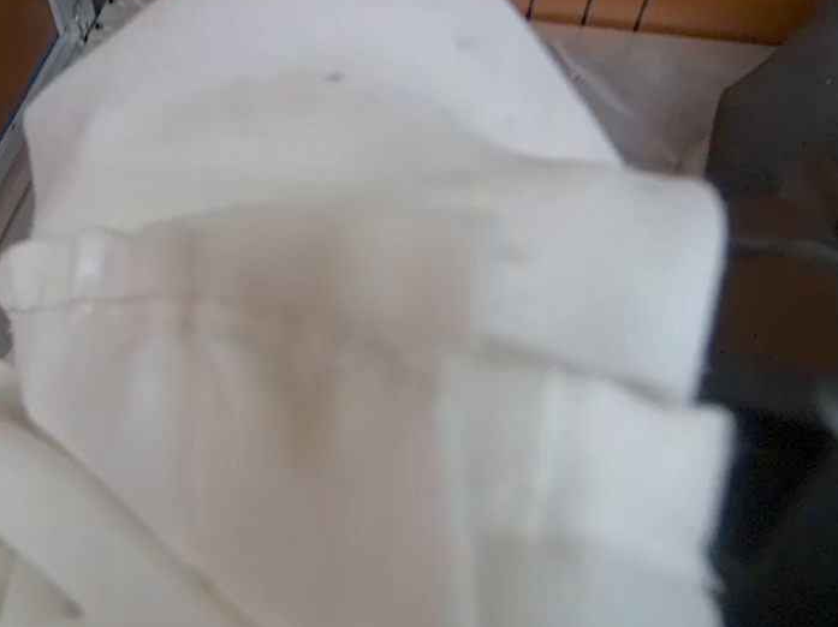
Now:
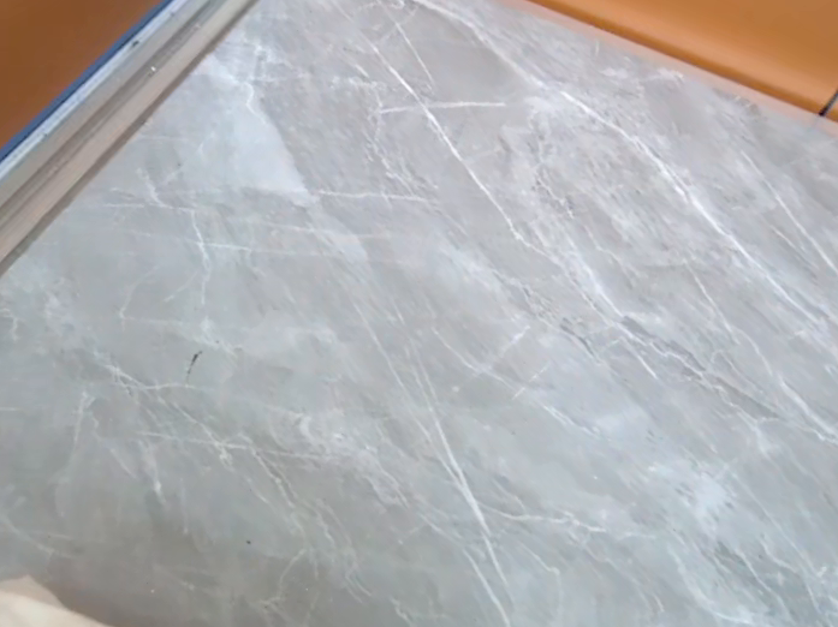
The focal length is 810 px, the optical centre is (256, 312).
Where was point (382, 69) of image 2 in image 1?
hidden
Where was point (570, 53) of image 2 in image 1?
hidden
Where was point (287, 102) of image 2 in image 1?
hidden
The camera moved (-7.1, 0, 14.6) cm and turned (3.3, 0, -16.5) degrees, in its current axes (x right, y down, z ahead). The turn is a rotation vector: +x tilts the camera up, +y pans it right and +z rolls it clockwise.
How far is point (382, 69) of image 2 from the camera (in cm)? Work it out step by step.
In image 1: hidden, so can't triangulate
Estimated depth ≈ 39.6 cm
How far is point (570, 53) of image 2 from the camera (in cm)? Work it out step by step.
In image 1: hidden, so can't triangulate
Estimated depth ≈ 42.2 cm
